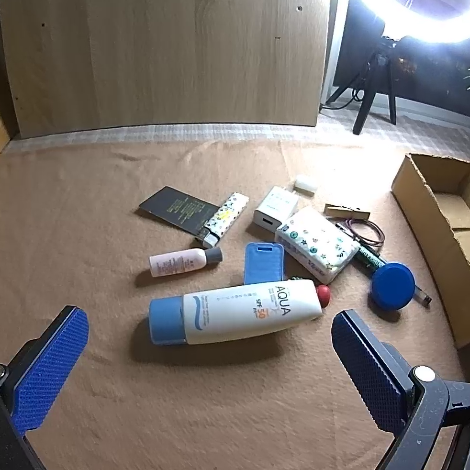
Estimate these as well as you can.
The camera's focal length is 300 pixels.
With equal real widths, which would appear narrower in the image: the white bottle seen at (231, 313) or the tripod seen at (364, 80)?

the tripod

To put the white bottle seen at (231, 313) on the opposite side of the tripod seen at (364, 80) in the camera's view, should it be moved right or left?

right

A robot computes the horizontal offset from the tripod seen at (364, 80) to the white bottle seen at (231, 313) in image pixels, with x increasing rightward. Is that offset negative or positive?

negative

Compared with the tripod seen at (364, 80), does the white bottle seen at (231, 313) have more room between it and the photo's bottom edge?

no

